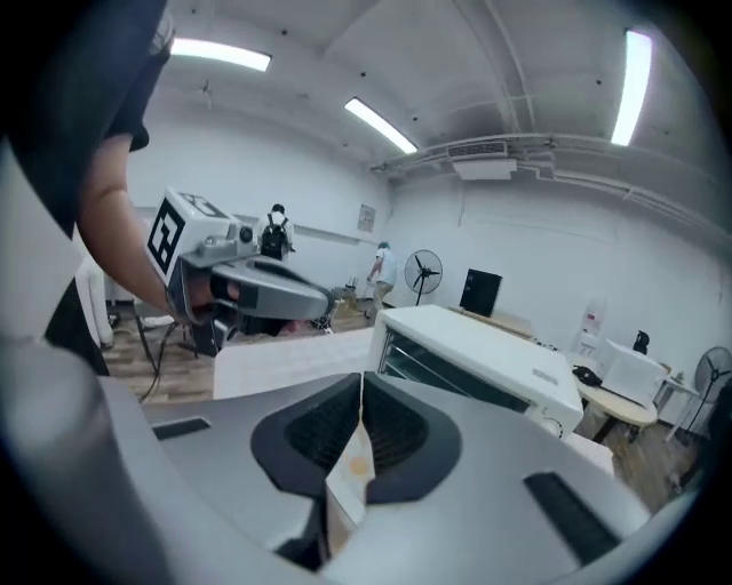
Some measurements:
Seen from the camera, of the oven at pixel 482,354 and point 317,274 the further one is point 317,274.
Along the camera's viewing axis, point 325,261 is 341cm out.
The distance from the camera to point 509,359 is 24cm.
